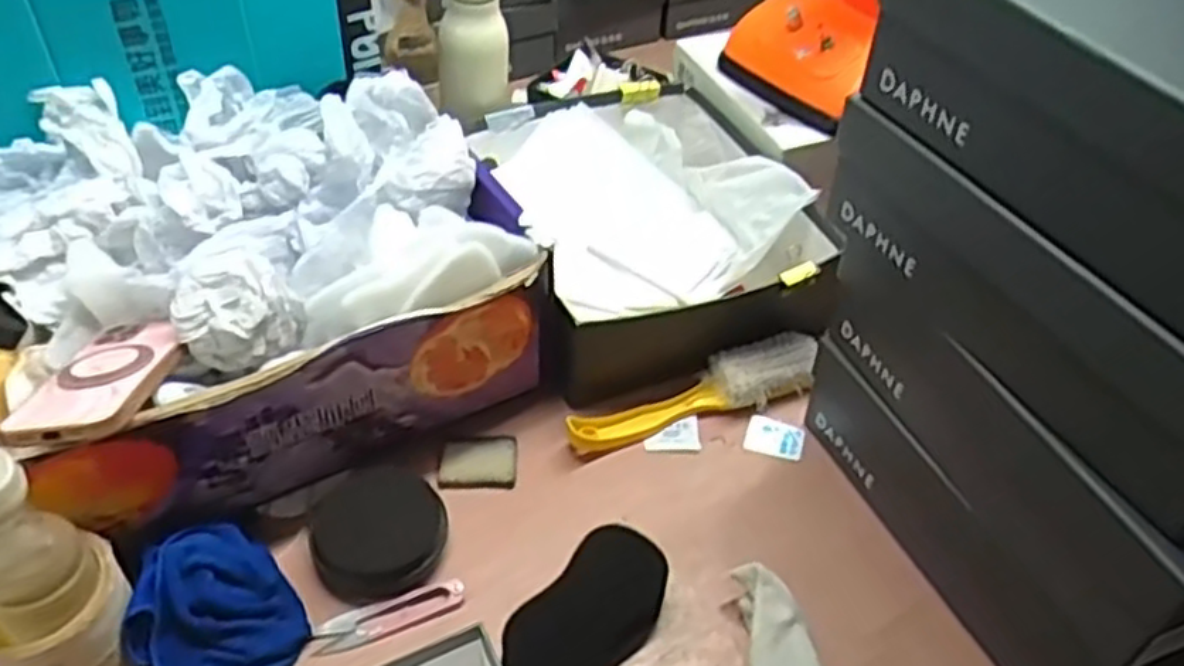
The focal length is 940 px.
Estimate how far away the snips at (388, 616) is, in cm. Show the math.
Opposite edges: (313, 641), (465, 590)
Real size ≈ 10.9 cm
Size in the image = √((465 − 313)² + (641 − 590)²) = 160 px
Depth = focal length × real size / size in the image = 940 × 10.9 / 160 = 64.0 cm
